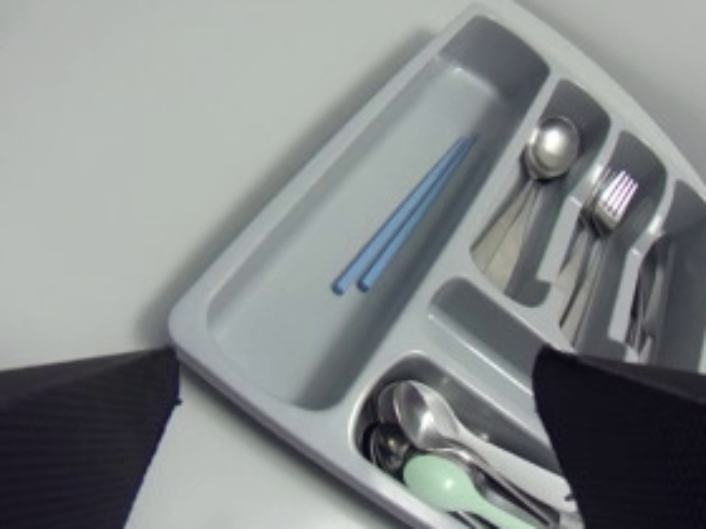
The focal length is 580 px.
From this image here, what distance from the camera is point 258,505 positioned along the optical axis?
0.245 m

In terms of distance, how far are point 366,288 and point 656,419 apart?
25.6 cm

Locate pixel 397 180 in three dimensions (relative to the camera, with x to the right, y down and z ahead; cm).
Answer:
(2.9, -5.5, 37.3)

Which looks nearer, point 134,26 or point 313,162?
point 313,162

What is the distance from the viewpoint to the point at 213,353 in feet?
0.784

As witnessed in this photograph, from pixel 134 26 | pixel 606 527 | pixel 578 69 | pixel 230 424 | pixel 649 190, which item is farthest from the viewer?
pixel 578 69

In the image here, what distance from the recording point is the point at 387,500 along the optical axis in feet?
0.779

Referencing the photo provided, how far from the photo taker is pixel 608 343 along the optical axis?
337 millimetres

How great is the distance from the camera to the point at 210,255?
297 millimetres

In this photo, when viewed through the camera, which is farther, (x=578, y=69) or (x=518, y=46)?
(x=578, y=69)

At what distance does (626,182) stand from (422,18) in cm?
23.3

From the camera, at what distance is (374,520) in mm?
261

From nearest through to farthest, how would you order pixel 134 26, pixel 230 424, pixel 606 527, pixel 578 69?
1. pixel 606 527
2. pixel 230 424
3. pixel 134 26
4. pixel 578 69

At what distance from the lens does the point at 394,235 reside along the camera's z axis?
1.121ft

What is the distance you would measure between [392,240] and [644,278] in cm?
22.5

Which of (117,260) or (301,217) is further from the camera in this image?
(301,217)

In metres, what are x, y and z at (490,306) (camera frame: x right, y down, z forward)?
(0.073, 0.023, 0.298)

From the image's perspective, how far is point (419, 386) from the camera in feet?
0.902

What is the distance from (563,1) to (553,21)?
0.098 ft

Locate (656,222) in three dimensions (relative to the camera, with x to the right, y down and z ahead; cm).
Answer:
(23.3, -2.8, 39.6)

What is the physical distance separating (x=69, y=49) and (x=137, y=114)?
7.4 cm

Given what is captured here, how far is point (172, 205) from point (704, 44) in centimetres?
59.3

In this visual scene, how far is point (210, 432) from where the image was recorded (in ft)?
0.831
